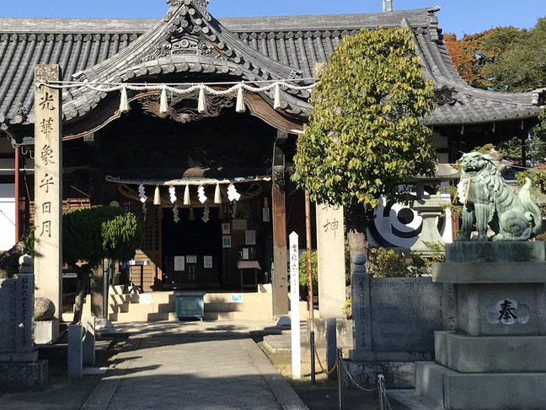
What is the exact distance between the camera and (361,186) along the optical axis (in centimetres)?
1188

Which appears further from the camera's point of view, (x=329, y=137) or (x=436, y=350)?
(x=329, y=137)

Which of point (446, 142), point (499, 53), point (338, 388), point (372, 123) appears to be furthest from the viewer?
point (499, 53)

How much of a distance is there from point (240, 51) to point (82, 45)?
8211 millimetres

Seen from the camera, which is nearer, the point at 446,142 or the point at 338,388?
the point at 338,388

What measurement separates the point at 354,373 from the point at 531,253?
317 centimetres

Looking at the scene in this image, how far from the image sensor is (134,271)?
20.8m

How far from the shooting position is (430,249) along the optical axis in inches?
675

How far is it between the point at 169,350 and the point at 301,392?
448 centimetres

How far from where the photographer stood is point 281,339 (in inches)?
566

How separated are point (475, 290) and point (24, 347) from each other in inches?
264

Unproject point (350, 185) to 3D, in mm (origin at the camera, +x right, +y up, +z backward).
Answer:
(1329, 351, -11879)

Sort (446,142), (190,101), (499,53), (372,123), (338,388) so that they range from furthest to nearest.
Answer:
1. (499,53)
2. (446,142)
3. (190,101)
4. (372,123)
5. (338,388)

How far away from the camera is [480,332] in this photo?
932 cm

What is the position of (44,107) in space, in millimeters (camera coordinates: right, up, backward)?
(-4683, 1995, -13218)

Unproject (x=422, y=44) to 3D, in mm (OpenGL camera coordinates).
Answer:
(5445, 5929, -25313)

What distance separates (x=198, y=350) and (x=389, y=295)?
486 centimetres

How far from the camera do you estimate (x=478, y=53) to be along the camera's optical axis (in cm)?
4094

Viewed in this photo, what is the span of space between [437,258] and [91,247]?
8027 millimetres

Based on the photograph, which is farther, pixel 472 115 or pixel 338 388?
pixel 472 115

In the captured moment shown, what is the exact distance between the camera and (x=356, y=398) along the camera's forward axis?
990 centimetres

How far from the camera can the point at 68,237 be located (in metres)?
13.6

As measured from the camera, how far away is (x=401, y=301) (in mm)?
10825
